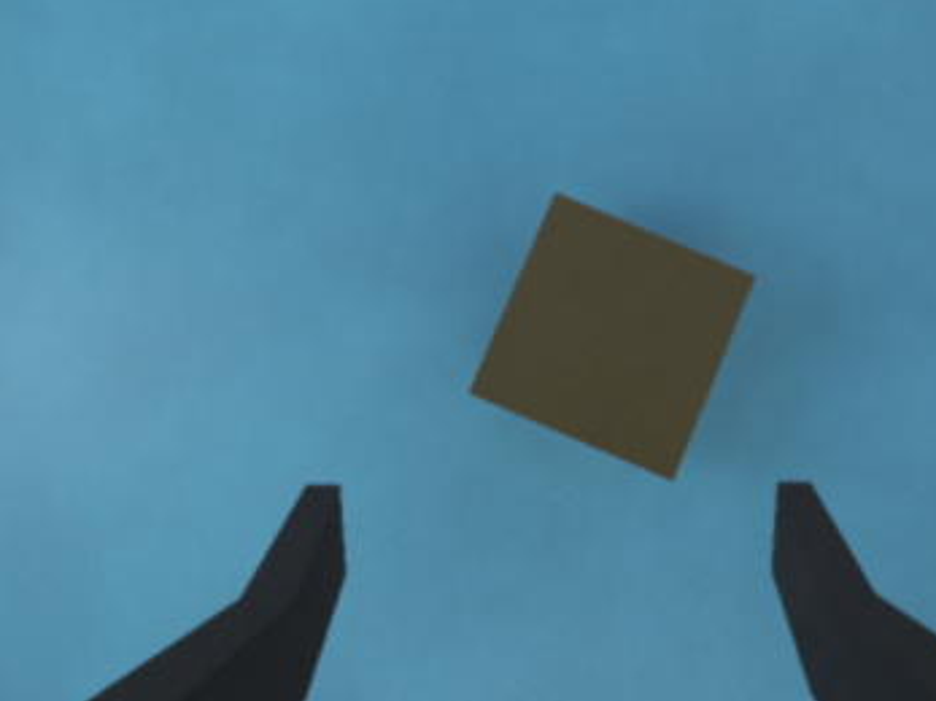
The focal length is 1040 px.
Q1. how far ahead along the gripper direction is the cube @ (613,335)
A rough figure will do.
A1. 5 cm

Q2. Which way is the spot at (22,618) from the hand, and how far along each of the hand's axes? A rough figure will do.
A2. 12 cm to the left, 6 cm down, 6 cm forward

Q3. distance left right from fingers to the cube @ (613,335)? A rough figure will do.
A3. 1 cm to the right

Q4. right of the claw: the spot at (271,330)? Answer yes or no.
A4. no

